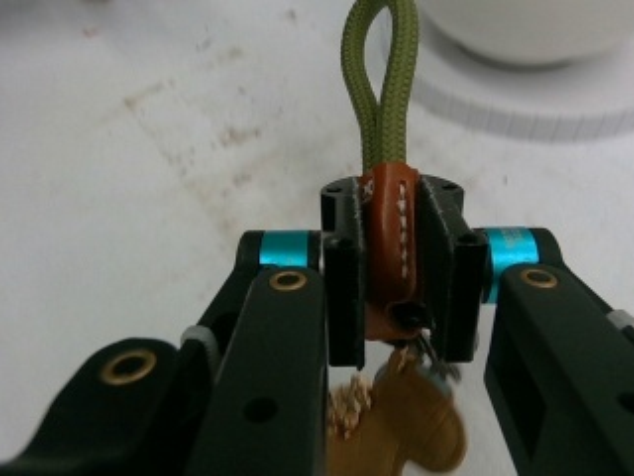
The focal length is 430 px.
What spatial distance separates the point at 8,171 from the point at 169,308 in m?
0.131

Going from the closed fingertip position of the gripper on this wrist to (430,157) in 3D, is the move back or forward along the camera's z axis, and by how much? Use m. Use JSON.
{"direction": "forward", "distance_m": 0.088}

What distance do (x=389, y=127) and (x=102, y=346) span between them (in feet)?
0.438

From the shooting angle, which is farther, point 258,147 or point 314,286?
point 258,147

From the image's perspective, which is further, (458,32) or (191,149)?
(191,149)

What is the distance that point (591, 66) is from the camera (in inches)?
7.95

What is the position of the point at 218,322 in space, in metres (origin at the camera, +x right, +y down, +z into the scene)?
(-0.017, 0.015, 0.077)

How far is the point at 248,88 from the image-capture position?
247 millimetres

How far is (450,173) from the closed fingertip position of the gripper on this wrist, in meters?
0.098

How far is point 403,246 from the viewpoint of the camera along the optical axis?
0.322ft

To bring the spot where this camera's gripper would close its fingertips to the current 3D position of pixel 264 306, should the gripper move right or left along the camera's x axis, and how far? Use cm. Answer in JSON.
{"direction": "left", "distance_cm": 2.7}

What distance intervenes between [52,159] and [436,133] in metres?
0.196

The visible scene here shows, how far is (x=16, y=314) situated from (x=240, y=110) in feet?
0.453

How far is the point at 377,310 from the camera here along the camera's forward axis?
0.099m

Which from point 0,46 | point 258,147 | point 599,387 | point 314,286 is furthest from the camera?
point 0,46

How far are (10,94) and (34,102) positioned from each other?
0.068 ft

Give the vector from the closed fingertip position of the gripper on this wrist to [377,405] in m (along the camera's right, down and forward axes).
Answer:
(-0.002, 0.039, 0.005)

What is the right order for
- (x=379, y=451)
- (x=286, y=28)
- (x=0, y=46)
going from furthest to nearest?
1. (x=0, y=46)
2. (x=286, y=28)
3. (x=379, y=451)

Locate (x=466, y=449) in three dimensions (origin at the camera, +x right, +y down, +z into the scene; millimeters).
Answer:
(46, 65, 129)

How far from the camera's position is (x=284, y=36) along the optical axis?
0.896ft

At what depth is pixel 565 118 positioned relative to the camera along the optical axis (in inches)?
7.32

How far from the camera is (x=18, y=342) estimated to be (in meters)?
0.174

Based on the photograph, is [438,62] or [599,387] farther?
[438,62]

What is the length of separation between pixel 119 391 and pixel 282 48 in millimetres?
250

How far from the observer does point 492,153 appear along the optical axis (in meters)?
0.195

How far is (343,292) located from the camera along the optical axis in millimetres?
85

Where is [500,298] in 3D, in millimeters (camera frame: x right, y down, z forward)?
(33, 11, 75)
